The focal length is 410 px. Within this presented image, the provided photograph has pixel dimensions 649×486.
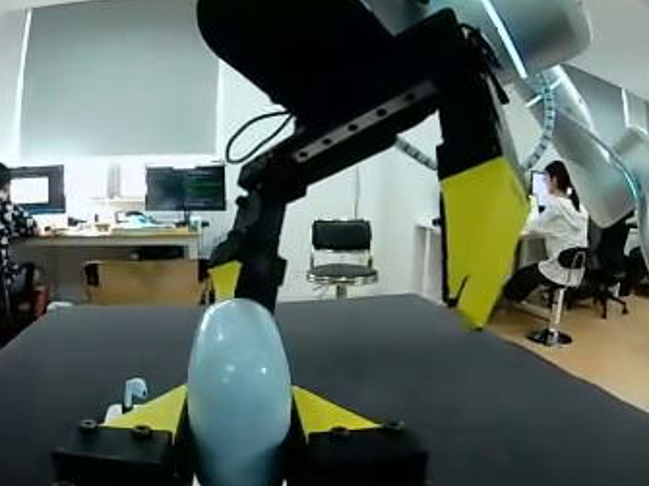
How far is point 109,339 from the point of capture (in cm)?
47.6

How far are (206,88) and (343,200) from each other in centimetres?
129.8

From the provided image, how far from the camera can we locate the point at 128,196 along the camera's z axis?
261.1 cm

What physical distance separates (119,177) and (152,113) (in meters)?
0.517

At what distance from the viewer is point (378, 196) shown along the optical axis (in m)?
3.090

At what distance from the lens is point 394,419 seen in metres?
0.339

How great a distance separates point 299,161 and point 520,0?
222mm

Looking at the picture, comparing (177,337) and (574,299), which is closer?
(177,337)

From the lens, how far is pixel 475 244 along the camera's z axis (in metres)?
0.097

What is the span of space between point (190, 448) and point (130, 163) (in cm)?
289.0

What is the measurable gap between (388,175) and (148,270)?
2.091 metres

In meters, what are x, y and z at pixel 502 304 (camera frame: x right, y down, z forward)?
(1.588, 0.533, 3.330)

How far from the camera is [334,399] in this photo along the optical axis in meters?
0.373

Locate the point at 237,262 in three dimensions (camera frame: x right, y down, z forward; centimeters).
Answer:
(-3.6, 0.8, 16.5)

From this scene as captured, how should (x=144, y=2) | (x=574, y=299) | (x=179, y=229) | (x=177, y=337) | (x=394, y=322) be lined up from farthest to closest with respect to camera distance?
(x=574, y=299) → (x=144, y=2) → (x=179, y=229) → (x=394, y=322) → (x=177, y=337)

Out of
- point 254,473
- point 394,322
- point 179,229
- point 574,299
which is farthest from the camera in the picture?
point 574,299

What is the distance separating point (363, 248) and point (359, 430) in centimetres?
211.0

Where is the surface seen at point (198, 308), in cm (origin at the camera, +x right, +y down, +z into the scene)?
(-20.8, 11.2, 65.4)

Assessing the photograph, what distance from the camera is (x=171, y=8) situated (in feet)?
8.341

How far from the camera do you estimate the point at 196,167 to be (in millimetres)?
2572

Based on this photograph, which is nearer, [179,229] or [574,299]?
[179,229]

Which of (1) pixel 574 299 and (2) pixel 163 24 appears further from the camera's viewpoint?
(1) pixel 574 299

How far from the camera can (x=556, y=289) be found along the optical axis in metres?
2.541
